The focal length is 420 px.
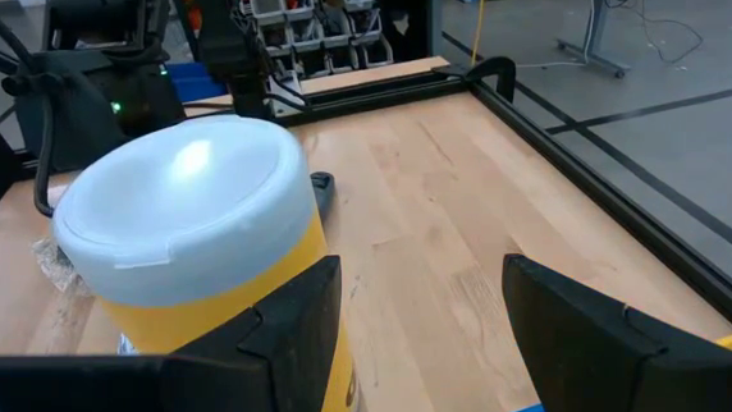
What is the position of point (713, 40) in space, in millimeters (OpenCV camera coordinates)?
(2564, -1223, 2916)

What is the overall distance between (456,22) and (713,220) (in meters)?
2.862

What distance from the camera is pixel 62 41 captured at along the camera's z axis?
324 mm

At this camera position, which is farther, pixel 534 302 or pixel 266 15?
pixel 266 15

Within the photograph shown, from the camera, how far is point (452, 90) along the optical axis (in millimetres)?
698

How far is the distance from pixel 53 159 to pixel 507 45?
350.3 centimetres

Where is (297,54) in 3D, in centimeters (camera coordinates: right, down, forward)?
(-35.3, -78.4, 213.7)

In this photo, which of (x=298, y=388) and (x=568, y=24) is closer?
(x=298, y=388)

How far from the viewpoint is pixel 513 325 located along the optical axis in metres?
0.098

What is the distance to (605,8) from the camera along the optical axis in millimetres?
2607

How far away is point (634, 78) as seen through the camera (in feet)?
8.434

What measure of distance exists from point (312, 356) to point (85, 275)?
0.129 meters

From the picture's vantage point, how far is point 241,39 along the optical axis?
553 mm

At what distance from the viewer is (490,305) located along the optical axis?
0.360 meters

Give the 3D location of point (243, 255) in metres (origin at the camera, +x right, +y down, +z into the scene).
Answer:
(-0.046, 0.019, 0.158)

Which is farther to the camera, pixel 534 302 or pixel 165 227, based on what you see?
pixel 165 227

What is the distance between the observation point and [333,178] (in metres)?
0.502

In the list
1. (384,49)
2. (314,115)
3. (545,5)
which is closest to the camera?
(314,115)

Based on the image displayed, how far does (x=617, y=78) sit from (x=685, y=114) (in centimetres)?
54.9

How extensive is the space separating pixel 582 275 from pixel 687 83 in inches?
112.16

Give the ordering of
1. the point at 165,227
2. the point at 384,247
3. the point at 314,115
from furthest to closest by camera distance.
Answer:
the point at 314,115, the point at 384,247, the point at 165,227

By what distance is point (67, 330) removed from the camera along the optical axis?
1.282 feet

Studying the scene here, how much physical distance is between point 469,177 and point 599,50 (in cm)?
295.4
